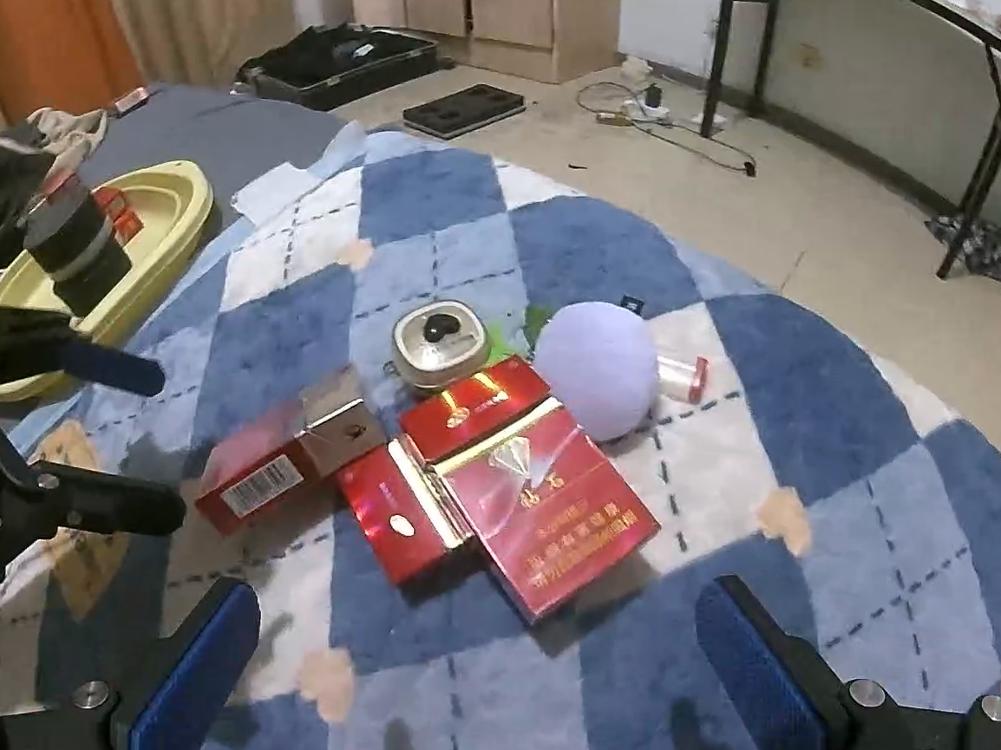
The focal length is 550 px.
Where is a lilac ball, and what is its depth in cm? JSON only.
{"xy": [600, 368], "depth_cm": 22.9}
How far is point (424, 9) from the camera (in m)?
1.607
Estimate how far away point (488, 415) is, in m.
0.207
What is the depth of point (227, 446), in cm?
24.4
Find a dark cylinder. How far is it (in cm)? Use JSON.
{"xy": [80, 247], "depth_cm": 32.7}
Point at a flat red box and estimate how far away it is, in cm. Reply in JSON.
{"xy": [539, 503], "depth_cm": 19.1}
